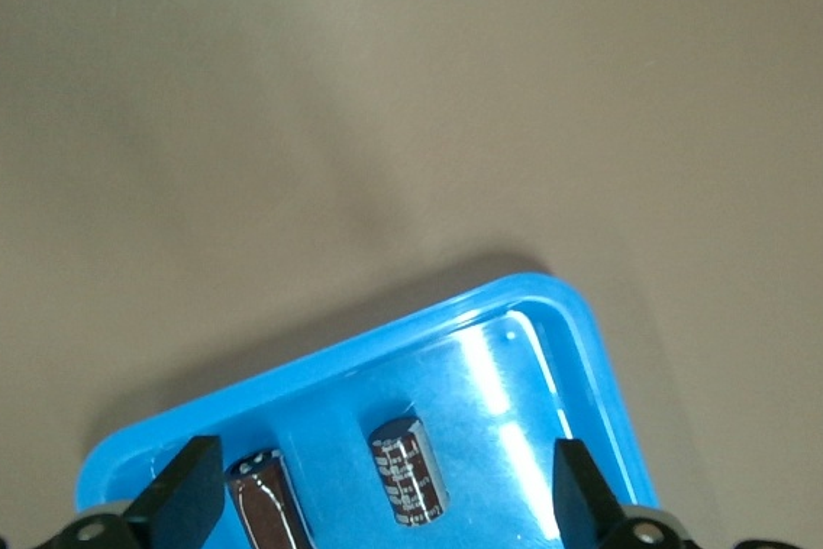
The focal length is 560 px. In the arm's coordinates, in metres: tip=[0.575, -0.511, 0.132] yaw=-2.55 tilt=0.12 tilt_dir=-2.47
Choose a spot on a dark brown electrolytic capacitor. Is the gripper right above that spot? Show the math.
Dark brown electrolytic capacitor: pixel (260, 485)
Going straight down, the gripper lands at: (373, 357)
Offset right in the image ~ -0.056 m
Offset up in the image ~ -0.054 m
Image right, in the arm's axes = (cos(yaw), sin(yaw)) = (cos(-2.55), sin(-2.55)) = (-0.830, -0.558)
Image up, in the arm's axes = (-sin(yaw), cos(yaw)) = (0.558, -0.830)
Move = offset right * image right + offset up * image up = -0.056 * (-0.830, -0.558) + (-0.054) * (0.558, -0.830) = (0.016, 0.076) m
New position = tip + move = (0.575, -0.511) + (0.016, 0.076) = (0.591, -0.435) m
Distance to move = sqrt(0.016**2 + 0.076**2) = 0.078 m
Lined up (within 0.02 m)? 0.078 >= 0.02, so no
